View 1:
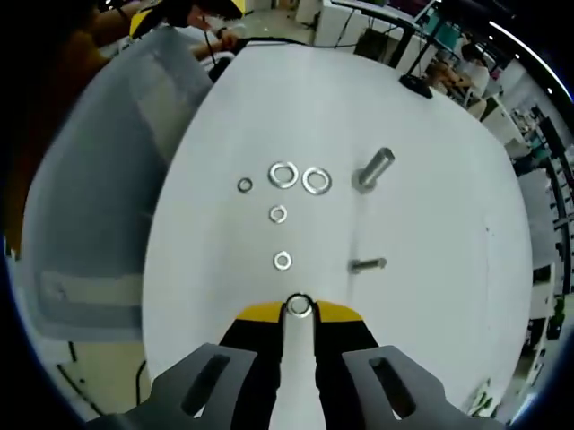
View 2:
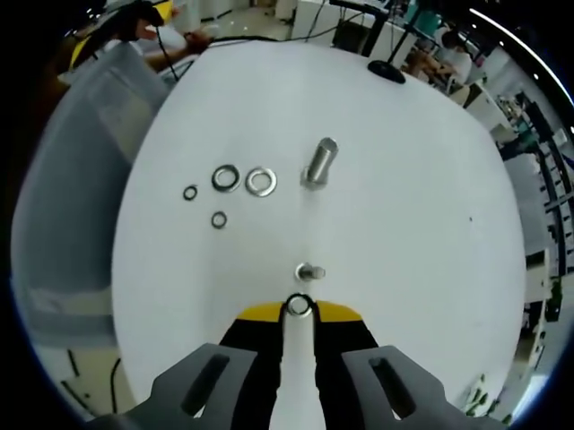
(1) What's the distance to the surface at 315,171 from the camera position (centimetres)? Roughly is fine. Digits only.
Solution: 19
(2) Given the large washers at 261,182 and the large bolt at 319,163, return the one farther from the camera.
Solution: large washers
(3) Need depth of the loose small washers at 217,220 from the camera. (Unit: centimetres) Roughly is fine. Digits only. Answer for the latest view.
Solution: 19
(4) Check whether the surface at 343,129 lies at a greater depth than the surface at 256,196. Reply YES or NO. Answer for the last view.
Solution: YES
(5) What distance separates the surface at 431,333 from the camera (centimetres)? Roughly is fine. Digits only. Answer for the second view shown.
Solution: 18
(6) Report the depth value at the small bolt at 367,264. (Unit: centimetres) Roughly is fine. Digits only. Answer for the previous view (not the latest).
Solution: 16
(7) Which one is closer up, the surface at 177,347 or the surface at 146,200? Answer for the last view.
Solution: surface at 177,347
